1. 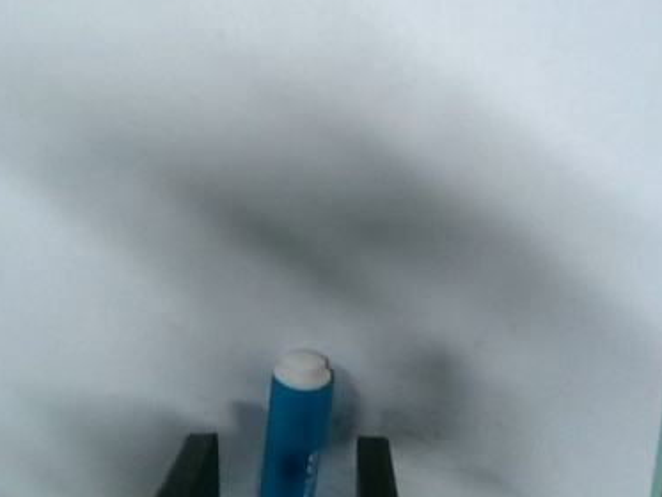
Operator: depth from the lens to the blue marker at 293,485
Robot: around 180 mm
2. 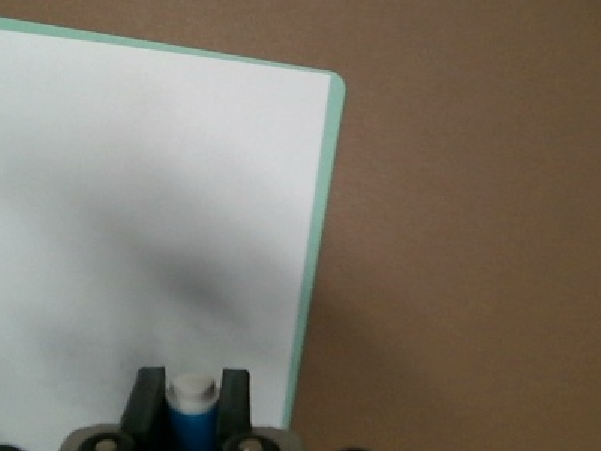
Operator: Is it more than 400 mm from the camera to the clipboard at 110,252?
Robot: no
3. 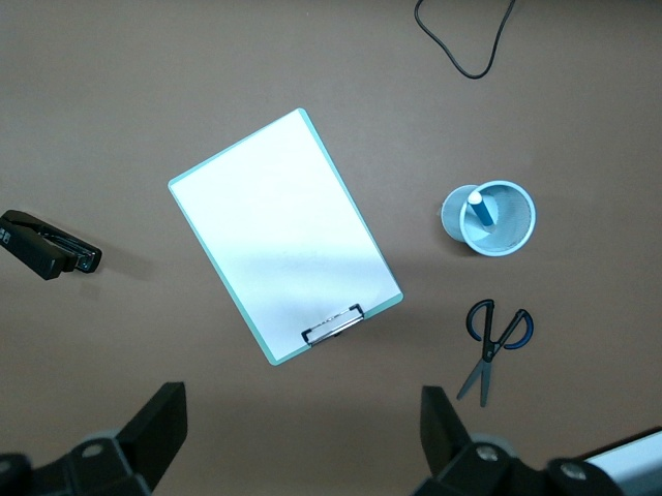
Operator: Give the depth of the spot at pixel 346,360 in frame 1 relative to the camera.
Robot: around 191 mm
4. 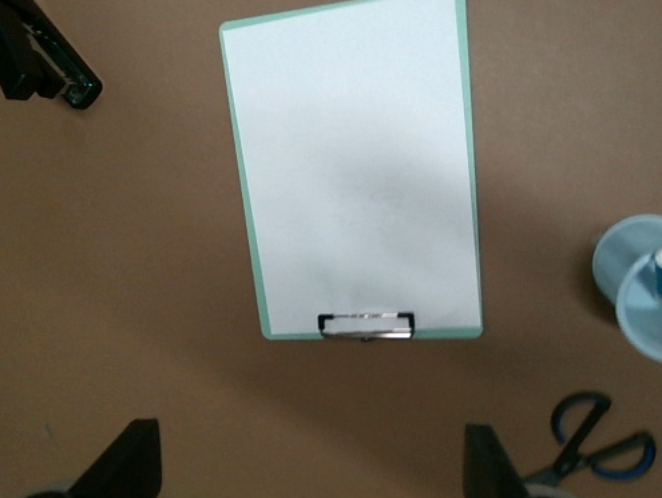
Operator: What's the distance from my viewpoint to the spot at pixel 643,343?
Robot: around 357 mm
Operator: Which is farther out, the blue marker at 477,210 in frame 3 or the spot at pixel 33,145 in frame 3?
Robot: the spot at pixel 33,145 in frame 3
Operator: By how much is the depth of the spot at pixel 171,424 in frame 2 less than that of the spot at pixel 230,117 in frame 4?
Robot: 354 mm
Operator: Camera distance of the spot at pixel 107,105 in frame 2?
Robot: around 289 mm
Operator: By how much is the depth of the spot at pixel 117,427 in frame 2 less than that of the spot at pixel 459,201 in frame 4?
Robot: 332 mm
